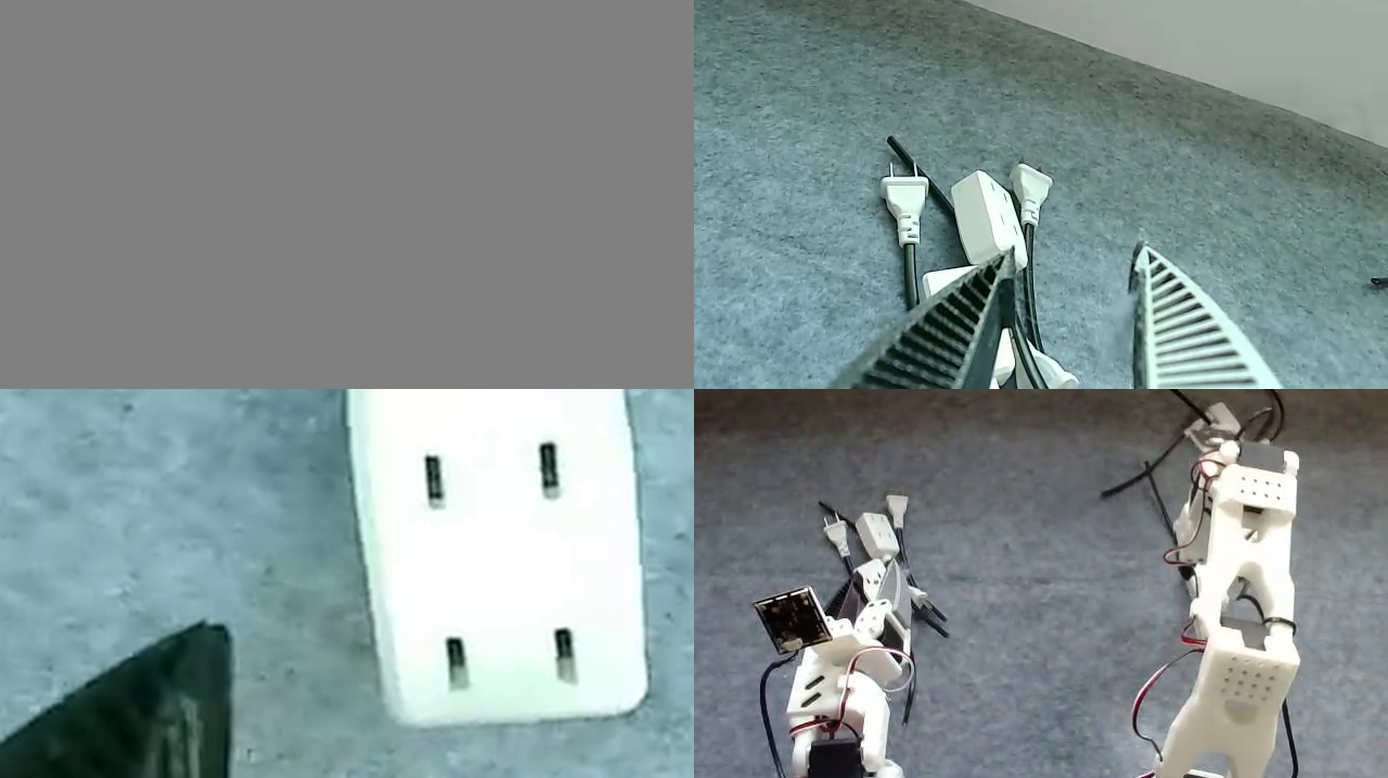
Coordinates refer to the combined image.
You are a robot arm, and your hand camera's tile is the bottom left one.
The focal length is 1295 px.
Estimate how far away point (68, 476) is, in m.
0.169
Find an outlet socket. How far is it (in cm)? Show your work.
Location: (496, 431)
Edges: (355, 478), (633, 456)
Apparent span = √((633 − 355)² + (478 − 456)²) = 279 px
Real span ≈ 3.0 cm
Depth = focal length × real span ÷ apparent span = 1295 × 3.0 ÷ 279 = 13.9 cm
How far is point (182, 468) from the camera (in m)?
0.168
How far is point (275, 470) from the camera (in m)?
0.167
